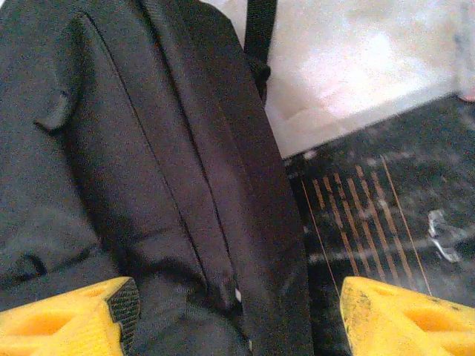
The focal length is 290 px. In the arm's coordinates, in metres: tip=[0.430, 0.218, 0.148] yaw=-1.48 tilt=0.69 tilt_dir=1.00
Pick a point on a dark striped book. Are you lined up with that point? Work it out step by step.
Dark striped book: pixel (371, 208)
Going straight down, the gripper lands at: (336, 227)
Gap right in the picture ≈ 0.021 m
Gap up in the picture ≈ 0.014 m
Picture right, in the arm's axes = (cos(yaw), sin(yaw)) = (cos(-1.48), sin(-1.48)) = (0.091, -0.996)
Picture up, in the arm's axes = (-sin(yaw), cos(yaw)) = (0.996, 0.091)
Move = gap right × picture right + gap up × picture up = 0.021 × (0.091, -0.996) + 0.014 × (0.996, 0.091) = (0.016, -0.020) m
Goal = tip + move = (0.430, 0.218) + (0.016, -0.020) = (0.446, 0.198) m
Length of the move = √(0.016² + (-0.020)²) = 0.026 m
Lined up (within 0.02 m)? 0.026 ≥ 0.02, so no
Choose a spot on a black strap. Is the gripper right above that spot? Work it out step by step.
Black strap: pixel (260, 30)
Going straight down, the gripper lands at: (336, 227)
Gap right in the picture ≈ -0.062 m
Gap up in the picture ≈ 0.146 m
Picture right, in the arm's axes = (cos(yaw), sin(yaw)) = (cos(-1.48), sin(-1.48)) = (0.091, -0.996)
Picture up, in the arm's axes = (-sin(yaw), cos(yaw)) = (0.996, 0.091)
Move = gap right × picture right + gap up × picture up = -0.062 × (0.091, -0.996) + 0.146 × (0.996, 0.091) = (0.140, 0.075) m
Goal = tip + move = (0.430, 0.218) + (0.140, 0.075) = (0.570, 0.293) m
Length of the move = √(0.140² + 0.075²) = 0.159 m
Lined up (within 0.02 m)? 0.159 ≥ 0.02, so no
